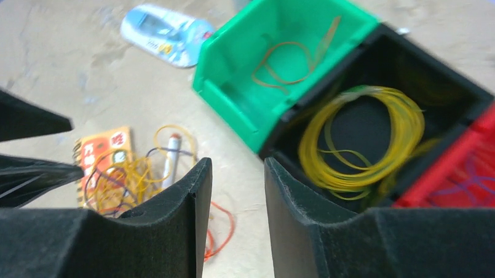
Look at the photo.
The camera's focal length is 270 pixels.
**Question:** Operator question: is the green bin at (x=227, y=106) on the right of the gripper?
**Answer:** no

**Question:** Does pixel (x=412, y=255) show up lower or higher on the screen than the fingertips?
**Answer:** lower

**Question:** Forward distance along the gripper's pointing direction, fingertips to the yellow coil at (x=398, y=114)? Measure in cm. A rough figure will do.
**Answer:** approx. 12 centimeters

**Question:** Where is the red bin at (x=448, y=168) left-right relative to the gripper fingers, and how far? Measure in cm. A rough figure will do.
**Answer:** right: 17 centimeters

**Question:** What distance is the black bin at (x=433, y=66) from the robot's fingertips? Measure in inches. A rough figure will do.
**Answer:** approx. 8 inches

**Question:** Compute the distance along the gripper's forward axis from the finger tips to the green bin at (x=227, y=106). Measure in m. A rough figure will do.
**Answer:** approx. 0.13 meters

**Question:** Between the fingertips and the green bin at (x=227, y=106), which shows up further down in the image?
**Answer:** the fingertips

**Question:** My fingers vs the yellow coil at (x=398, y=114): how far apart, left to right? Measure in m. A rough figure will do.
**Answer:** right: 0.18 meters

